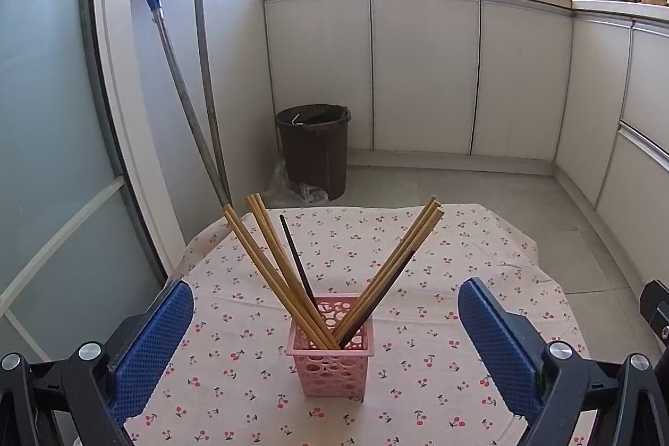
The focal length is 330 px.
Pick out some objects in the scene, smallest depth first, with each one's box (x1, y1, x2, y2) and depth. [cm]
- pink plastic basket: [286, 294, 374, 398]; 27.9 cm
- wooden chopstick: [223, 205, 330, 350]; 29.3 cm
- wooden chopstick: [336, 208, 444, 349]; 29.8 cm
- wooden chopstick: [334, 197, 439, 339]; 30.3 cm
- wooden chopstick: [245, 195, 338, 348]; 30.6 cm
- brown trash can: [276, 104, 351, 200]; 102.3 cm
- clear plastic bag: [261, 159, 328, 208]; 112.9 cm

